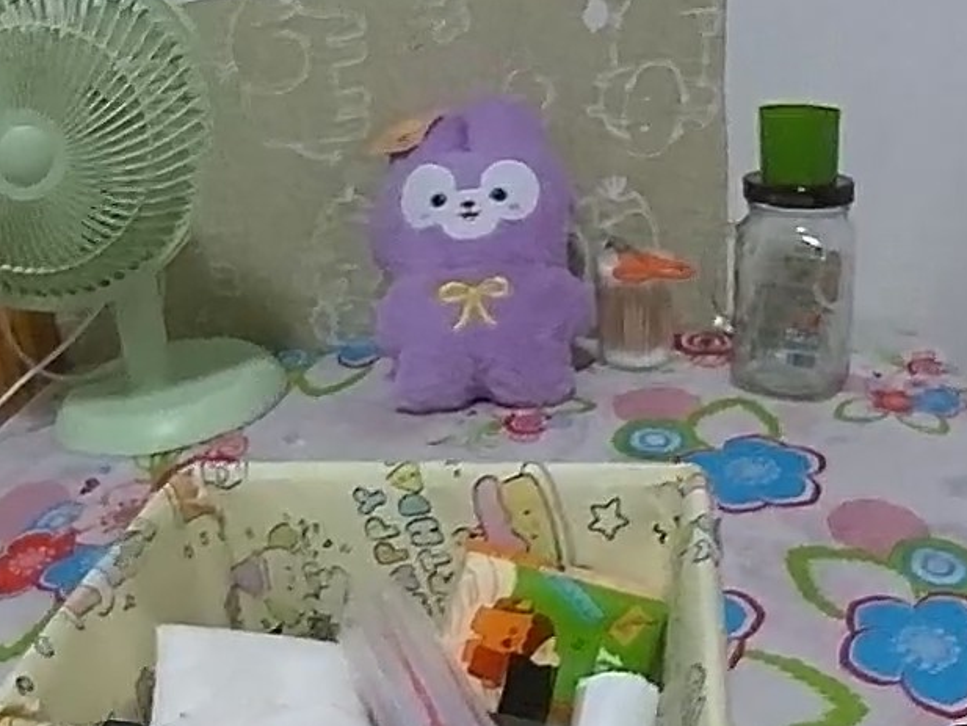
> If a robot sorting these two by position mixed up its rule and ordered them left-to-right instead of right-to-left, which comes first, the green lid or the purple plush?
[a] the green lid
[b] the purple plush
[b] the purple plush
> If I tell you to grab whichever is farther right in the image, which do you take, the purple plush or the green lid?
[a] the green lid
[b] the purple plush
[a] the green lid
> Moving your eyes upward from the bottom of the picture, which do you hit first: the green lid or the purple plush?
[a] the purple plush
[b] the green lid
[a] the purple plush
